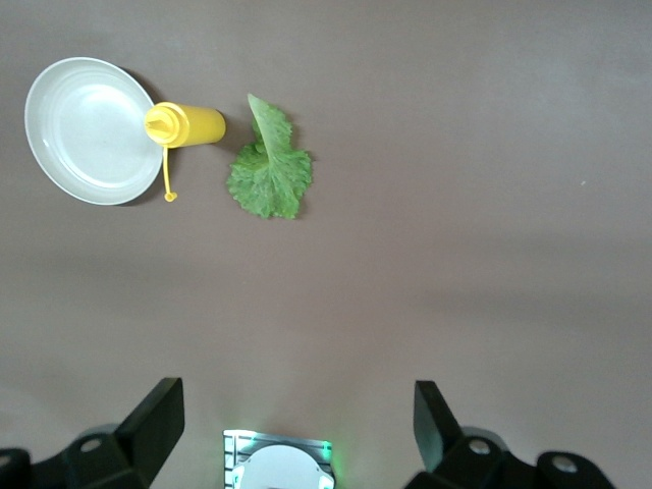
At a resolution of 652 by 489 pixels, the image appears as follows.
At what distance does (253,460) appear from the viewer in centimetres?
67.7

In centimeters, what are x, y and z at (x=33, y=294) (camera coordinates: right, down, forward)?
(-49.8, 8.2, 65.7)

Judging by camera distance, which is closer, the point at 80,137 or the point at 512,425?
the point at 80,137

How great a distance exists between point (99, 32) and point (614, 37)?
670 mm

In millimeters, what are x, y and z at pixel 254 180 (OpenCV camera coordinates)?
(-105, -92, 556)

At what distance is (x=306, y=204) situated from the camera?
0.580 m

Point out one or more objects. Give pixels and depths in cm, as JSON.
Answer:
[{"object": "lettuce", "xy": [267, 168], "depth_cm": 54.7}]

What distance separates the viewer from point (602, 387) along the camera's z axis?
632 mm

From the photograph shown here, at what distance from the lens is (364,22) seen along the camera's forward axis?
50.3 centimetres

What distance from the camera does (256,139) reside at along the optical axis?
55.7 cm

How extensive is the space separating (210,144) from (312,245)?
0.207 meters

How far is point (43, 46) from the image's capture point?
1.769ft

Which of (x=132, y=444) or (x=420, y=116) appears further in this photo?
(x=420, y=116)

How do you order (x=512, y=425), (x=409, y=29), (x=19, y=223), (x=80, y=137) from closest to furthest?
(x=409, y=29), (x=80, y=137), (x=19, y=223), (x=512, y=425)

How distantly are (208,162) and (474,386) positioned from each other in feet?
1.810

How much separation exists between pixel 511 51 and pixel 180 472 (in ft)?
2.932

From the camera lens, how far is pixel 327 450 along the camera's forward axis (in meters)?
0.709

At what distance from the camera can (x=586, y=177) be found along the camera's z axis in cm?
54.0
